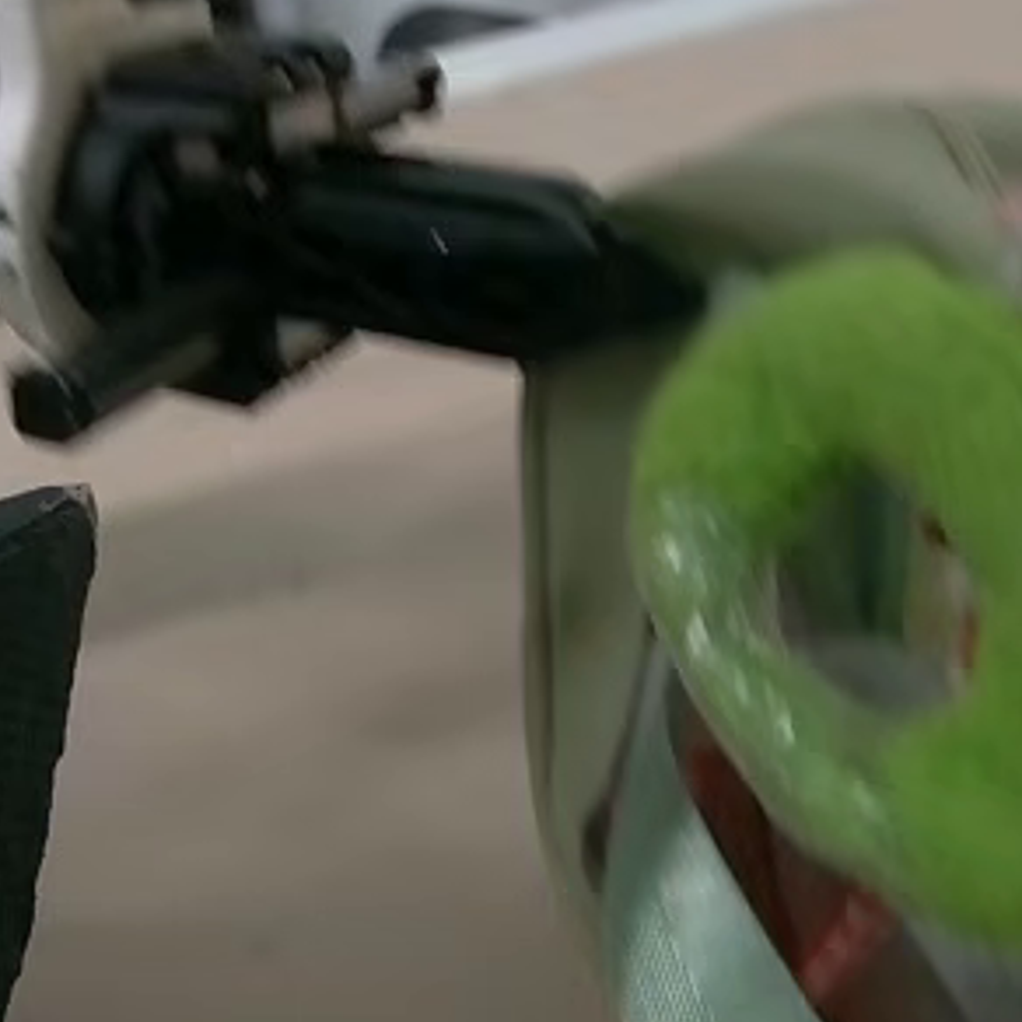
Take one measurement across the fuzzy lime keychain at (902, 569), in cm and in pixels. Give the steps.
Actual size ≈ 6.1 cm
Edges: (882, 892), (923, 260)
Size in pixels = √((923 − 882)² + (892 − 260)²) = 633 px
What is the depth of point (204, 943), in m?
0.268
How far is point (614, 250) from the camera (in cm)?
20.6
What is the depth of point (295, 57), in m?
0.234
